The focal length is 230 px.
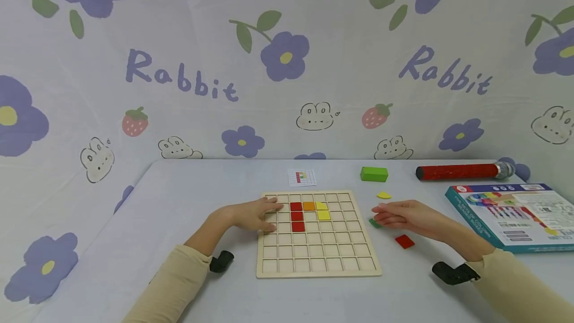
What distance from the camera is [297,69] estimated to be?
20.59 inches

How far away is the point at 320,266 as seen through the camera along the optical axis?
0.421 meters

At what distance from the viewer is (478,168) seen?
0.593 m

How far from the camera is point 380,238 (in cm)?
46.6

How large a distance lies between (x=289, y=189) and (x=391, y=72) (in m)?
0.386

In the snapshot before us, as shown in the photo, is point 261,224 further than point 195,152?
No

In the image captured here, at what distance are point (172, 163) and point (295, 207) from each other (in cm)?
39.7

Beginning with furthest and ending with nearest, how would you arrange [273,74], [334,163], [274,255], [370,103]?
[334,163]
[370,103]
[273,74]
[274,255]

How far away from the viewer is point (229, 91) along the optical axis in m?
0.561

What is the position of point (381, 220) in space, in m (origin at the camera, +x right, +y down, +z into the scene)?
(0.206, 0.137, 0.486)

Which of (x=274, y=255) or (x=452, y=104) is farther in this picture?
(x=452, y=104)

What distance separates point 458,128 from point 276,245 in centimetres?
62.2

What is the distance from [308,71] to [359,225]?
0.391m

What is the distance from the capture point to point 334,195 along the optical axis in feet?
1.855

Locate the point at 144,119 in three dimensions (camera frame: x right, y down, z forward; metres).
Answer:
(-0.353, -0.116, 0.599)

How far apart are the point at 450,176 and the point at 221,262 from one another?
594mm

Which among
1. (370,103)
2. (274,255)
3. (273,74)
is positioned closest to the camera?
(274,255)

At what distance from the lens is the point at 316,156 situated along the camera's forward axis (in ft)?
2.268

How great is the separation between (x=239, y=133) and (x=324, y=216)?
0.330m

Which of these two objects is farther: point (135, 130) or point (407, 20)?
point (135, 130)

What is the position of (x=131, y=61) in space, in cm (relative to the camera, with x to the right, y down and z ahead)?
(-33.1, -24.2, 51.2)

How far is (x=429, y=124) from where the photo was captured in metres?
0.641

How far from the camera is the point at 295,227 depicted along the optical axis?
1.610ft
